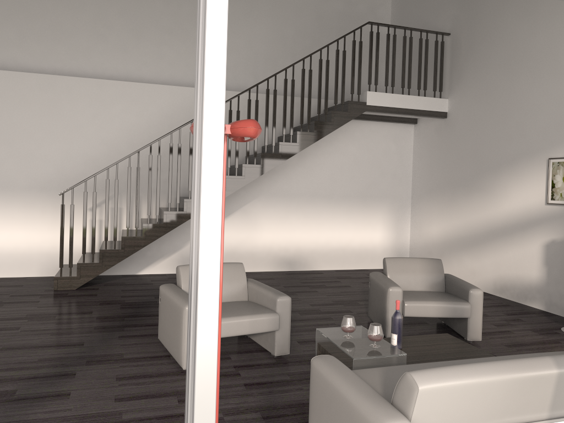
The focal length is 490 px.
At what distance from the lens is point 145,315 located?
5.36m

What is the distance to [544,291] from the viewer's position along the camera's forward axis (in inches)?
243

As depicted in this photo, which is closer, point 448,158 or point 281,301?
point 281,301

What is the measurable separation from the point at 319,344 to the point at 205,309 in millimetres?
2765

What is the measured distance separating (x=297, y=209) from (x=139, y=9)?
4442 millimetres

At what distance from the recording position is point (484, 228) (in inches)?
284

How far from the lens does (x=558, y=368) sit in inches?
86.8

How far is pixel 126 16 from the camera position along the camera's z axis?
8476mm

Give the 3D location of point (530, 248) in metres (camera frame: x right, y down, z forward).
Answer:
(3.25, 0.74, 6.40)

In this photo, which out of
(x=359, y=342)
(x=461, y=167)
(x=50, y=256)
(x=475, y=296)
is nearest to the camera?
(x=359, y=342)

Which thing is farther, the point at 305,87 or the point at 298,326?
the point at 305,87

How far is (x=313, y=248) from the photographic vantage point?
8552mm

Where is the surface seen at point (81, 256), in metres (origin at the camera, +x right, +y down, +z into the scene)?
(-2.90, 0.92, 7.05)

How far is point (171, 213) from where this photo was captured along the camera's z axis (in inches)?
269

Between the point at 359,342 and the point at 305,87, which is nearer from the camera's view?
the point at 359,342

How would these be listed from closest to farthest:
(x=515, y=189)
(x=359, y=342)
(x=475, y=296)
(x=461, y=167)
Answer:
1. (x=359, y=342)
2. (x=475, y=296)
3. (x=515, y=189)
4. (x=461, y=167)

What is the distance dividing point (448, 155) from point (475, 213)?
1154 millimetres

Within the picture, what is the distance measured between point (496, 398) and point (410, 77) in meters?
6.52

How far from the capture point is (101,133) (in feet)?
24.5

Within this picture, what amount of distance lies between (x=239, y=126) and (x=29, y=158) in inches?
235

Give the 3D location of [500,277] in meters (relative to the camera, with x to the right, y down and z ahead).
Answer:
(3.09, 1.20, 6.88)

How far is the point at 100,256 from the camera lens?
6559 mm

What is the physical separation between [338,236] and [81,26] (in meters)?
5.68
